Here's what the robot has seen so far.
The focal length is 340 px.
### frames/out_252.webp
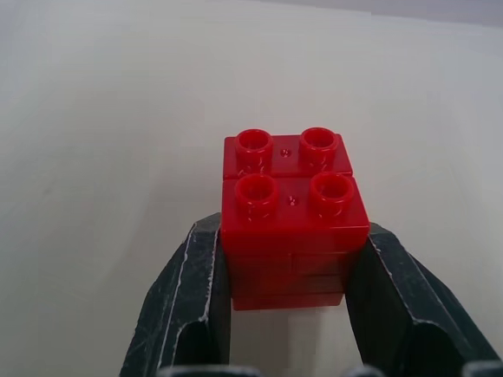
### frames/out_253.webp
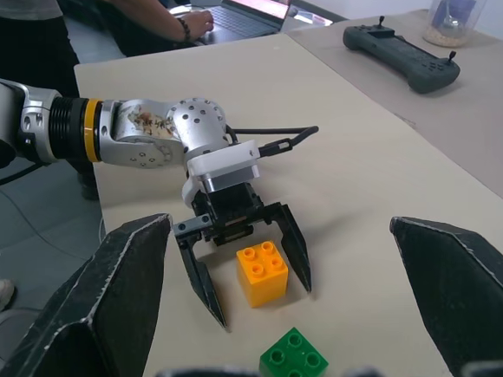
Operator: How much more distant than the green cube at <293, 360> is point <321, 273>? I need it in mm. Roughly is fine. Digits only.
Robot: 79
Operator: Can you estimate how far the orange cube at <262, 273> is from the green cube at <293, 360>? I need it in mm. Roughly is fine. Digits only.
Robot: 59
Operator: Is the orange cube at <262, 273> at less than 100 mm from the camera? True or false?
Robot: False.
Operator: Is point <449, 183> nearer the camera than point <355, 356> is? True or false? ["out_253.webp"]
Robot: False.
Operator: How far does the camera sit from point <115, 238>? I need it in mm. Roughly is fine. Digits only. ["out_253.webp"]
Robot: 75
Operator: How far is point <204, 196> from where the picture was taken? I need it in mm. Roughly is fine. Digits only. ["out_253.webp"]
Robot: 281
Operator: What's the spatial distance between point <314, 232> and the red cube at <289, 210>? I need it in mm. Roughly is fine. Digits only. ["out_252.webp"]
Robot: 7
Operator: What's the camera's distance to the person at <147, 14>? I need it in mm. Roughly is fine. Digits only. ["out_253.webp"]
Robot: 861
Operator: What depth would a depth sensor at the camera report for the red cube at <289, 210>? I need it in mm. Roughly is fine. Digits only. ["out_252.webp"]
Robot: 75
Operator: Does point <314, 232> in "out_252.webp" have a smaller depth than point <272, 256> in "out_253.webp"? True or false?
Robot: True.
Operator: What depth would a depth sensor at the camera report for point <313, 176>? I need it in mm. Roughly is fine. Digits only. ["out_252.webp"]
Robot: 74
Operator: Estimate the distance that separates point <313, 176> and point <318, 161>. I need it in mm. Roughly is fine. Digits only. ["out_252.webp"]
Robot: 8
